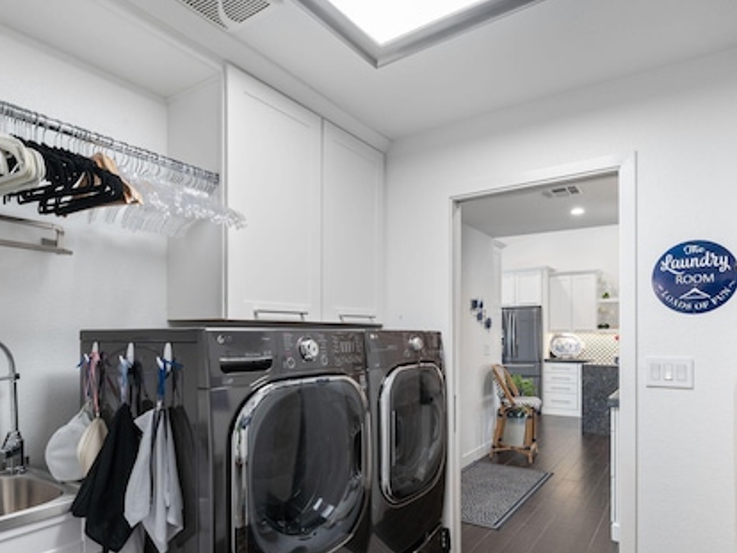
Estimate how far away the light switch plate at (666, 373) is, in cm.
202.7
